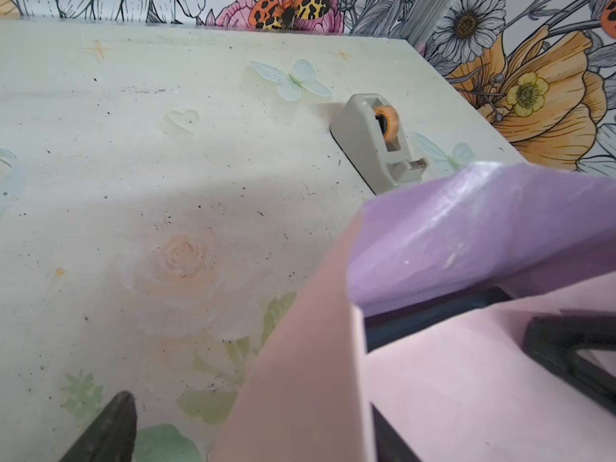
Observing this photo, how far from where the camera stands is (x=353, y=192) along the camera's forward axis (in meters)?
0.383

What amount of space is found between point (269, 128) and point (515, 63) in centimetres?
50.0

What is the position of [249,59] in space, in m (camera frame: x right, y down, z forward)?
(-0.082, -0.223, 0.446)

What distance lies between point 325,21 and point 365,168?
362mm

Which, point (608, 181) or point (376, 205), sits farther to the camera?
point (608, 181)

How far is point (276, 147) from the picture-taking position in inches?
14.60

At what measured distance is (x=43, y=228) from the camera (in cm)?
21.3

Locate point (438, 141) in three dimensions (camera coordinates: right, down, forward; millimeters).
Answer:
(180, -122, 521)

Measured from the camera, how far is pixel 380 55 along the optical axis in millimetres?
612

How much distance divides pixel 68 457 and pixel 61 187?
0.244 m

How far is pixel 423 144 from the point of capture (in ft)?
1.642

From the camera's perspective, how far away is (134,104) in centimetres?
31.5

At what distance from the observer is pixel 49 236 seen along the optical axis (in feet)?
0.694

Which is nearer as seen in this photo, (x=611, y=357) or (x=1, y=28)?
(x=611, y=357)

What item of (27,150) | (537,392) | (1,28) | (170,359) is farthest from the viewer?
(1,28)

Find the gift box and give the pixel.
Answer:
[436,311]

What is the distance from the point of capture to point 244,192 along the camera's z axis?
316 mm

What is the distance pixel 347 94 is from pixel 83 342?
1.454 feet
